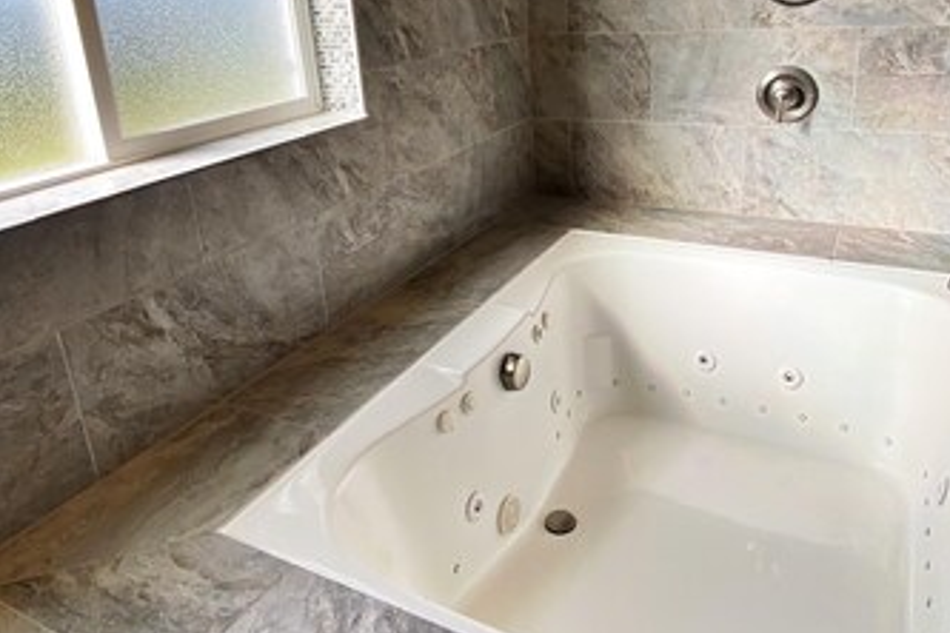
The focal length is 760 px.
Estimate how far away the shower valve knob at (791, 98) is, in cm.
217.2
